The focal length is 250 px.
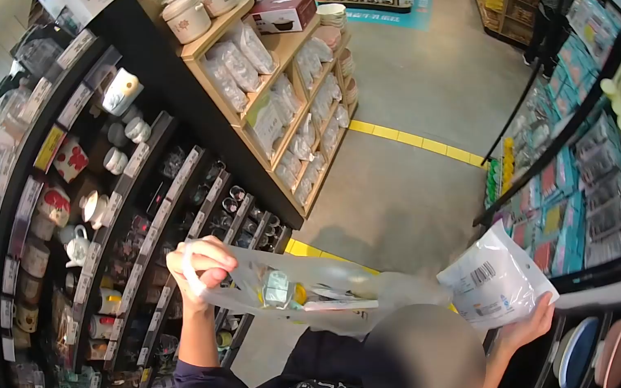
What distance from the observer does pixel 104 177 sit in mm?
593

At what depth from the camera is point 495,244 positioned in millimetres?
305

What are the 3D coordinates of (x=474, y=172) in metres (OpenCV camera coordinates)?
(1.333, -0.173, 1.715)

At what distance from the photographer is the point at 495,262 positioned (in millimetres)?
304

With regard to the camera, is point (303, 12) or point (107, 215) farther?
point (303, 12)

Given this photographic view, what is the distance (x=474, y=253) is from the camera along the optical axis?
0.331m

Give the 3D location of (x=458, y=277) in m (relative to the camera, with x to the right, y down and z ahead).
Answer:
(0.284, 0.159, 0.400)

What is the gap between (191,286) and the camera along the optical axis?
23.7 cm

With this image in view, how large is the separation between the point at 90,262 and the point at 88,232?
0.094 meters

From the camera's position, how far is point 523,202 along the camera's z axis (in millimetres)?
825

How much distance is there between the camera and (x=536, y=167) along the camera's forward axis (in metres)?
0.766

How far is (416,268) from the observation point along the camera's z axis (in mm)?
1425

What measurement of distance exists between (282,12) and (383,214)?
140.8 centimetres

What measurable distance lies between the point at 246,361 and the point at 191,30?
5.686 feet

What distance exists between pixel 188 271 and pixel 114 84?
1.623 ft

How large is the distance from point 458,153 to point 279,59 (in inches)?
63.80

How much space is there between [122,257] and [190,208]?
0.309 meters

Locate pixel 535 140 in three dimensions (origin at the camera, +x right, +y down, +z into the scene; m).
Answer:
(1.088, -0.257, 0.819)

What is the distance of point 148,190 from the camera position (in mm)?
639
